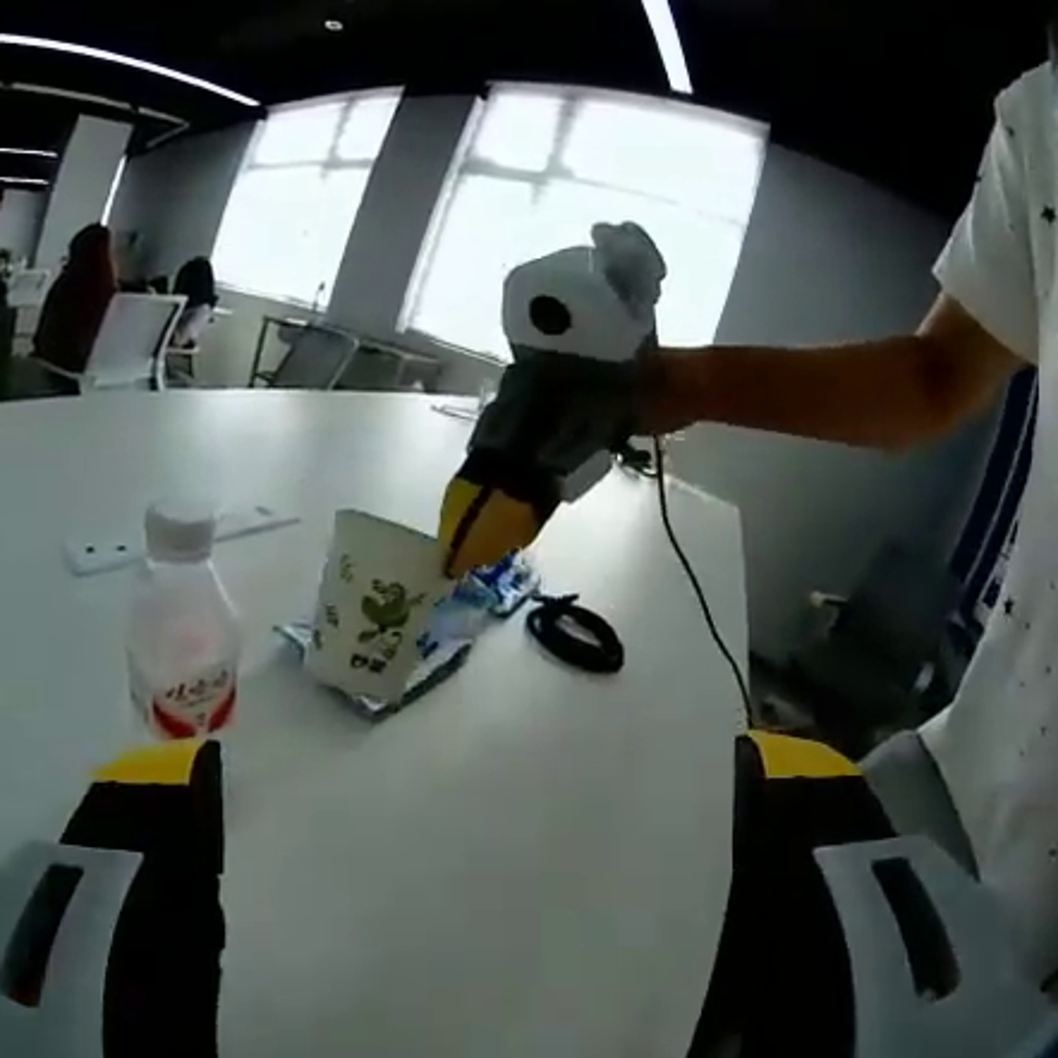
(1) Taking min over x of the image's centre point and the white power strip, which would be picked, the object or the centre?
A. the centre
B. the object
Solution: B. the object
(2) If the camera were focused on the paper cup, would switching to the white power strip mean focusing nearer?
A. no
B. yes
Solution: A. no
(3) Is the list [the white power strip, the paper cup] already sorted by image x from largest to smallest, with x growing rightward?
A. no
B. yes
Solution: A. no
